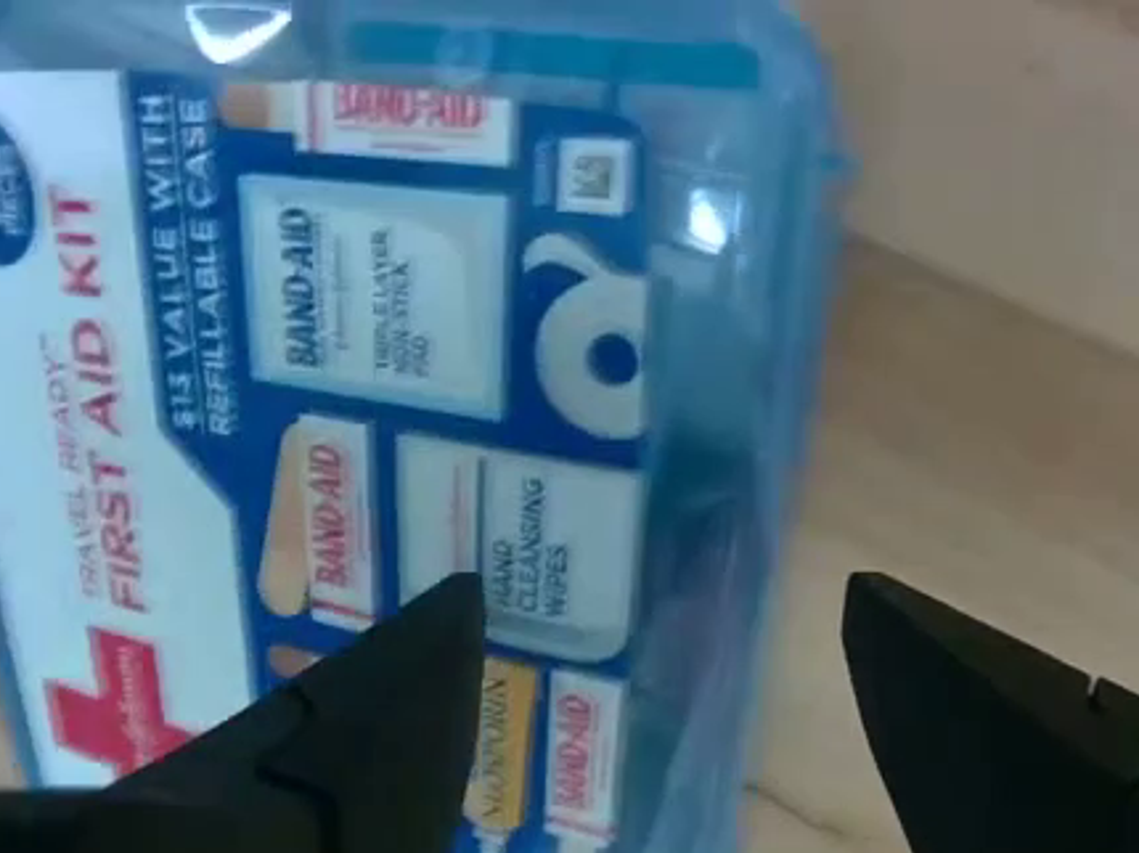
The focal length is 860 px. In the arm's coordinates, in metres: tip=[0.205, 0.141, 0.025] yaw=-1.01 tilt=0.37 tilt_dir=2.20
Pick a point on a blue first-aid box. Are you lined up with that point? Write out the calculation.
Blue first-aid box: at (348, 398)
Where the gripper would land: (736, 547)
Gap right in the picture ≈ -0.048 m
Gap up in the picture ≈ 0.025 m
Picture right, in the arm's axes = (cos(yaw), sin(yaw)) = (cos(-1.01), sin(-1.01)) = (0.532, -0.847)
Picture up, in the arm's axes = (-sin(yaw), cos(yaw)) = (0.847, 0.532)
Move = gap right × picture right + gap up × picture up = -0.048 × (0.532, -0.847) + 0.025 × (0.847, 0.532) = (-0.004, 0.054) m
Target = tip + move = (0.205, 0.141) + (-0.004, 0.054) = (0.201, 0.195) m
Length of the move = √((-0.004)² + 0.054²) = 0.054 m
Lined up (within 0.02 m)? 0.054 ≥ 0.02, so no
